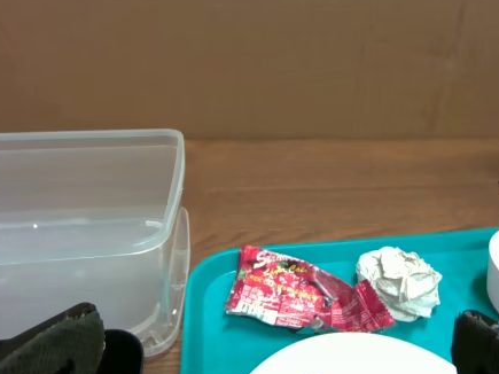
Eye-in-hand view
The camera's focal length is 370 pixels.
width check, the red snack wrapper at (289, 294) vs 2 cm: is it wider Yes.
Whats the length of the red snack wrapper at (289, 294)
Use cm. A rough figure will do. ~13 cm.
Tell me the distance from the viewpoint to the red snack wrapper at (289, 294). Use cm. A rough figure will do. ~30 cm.
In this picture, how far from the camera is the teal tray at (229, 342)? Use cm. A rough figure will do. ~28 cm.
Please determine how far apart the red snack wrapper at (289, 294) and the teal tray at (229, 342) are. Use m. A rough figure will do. ~0.06 m.
